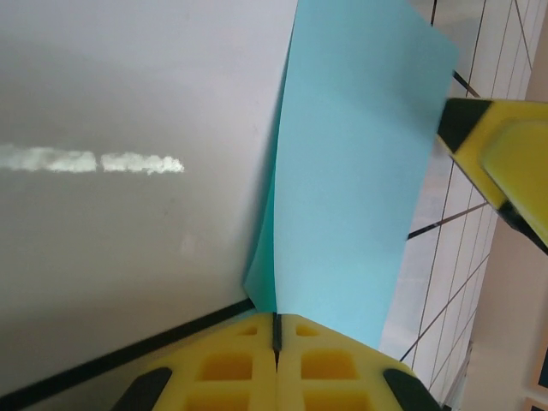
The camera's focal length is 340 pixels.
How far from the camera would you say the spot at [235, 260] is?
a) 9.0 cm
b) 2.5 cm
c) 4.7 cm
a
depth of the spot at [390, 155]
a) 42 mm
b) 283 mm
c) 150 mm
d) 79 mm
c
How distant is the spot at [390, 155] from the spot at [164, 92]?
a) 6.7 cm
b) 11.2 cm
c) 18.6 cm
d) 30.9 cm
b
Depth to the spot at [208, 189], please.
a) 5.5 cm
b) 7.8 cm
b
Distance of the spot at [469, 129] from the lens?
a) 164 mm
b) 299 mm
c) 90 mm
a
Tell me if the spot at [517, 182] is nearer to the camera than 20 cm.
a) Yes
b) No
a
